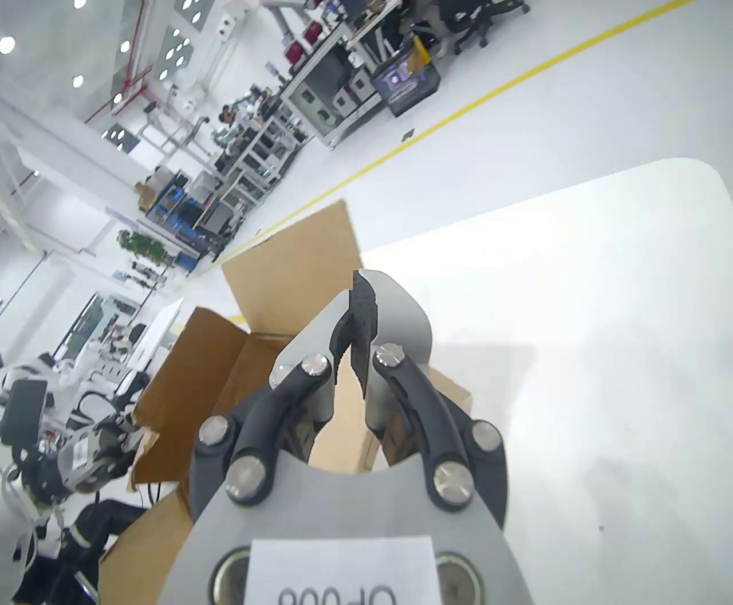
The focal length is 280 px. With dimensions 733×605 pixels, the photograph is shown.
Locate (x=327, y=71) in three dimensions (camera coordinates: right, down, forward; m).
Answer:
(-0.301, -2.625, 3.114)

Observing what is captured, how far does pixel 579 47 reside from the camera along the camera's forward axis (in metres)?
1.33

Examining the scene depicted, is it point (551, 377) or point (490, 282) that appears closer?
point (551, 377)

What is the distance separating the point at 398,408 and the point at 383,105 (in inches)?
144.54

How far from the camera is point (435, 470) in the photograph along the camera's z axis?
5.7 centimetres

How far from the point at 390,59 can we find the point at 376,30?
39.6cm

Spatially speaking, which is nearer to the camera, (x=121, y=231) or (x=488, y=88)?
(x=488, y=88)

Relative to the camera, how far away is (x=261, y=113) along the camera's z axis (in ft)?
16.04

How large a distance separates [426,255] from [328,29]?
376.8 centimetres

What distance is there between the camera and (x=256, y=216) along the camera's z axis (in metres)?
4.84

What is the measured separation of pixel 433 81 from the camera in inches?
90.24

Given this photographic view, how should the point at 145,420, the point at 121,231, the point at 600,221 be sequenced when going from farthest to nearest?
1. the point at 121,231
2. the point at 145,420
3. the point at 600,221

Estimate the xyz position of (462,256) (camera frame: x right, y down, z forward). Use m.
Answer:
(0.169, -0.059, 0.423)

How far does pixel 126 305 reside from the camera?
5898mm

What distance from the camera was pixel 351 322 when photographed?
0.11m

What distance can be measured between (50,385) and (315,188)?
2.85 m

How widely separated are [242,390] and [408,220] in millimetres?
1451

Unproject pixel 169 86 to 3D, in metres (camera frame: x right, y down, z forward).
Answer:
(-3.925, -4.491, 5.589)

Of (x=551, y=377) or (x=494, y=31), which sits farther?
(x=494, y=31)

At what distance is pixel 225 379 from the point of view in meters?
0.42

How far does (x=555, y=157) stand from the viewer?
3.711ft

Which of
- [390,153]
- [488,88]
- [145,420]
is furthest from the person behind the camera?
[390,153]

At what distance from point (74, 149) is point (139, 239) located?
1941mm
